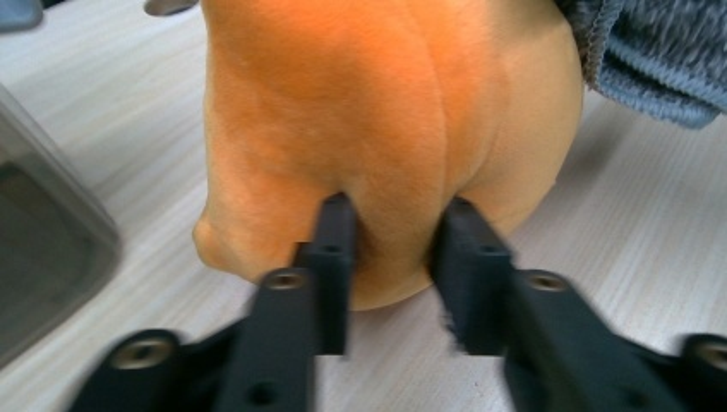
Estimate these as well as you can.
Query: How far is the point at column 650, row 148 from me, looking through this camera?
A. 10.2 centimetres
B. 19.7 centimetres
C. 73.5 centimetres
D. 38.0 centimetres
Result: B.
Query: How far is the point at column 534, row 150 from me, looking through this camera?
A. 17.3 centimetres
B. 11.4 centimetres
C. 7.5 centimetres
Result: B.
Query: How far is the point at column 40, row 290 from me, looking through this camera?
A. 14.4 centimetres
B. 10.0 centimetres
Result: A.
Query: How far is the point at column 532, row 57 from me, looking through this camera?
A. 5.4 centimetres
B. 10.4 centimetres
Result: B.
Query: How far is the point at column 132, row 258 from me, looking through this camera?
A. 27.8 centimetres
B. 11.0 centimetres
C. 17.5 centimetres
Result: C.
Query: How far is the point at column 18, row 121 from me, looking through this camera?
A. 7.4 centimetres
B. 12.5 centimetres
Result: B.
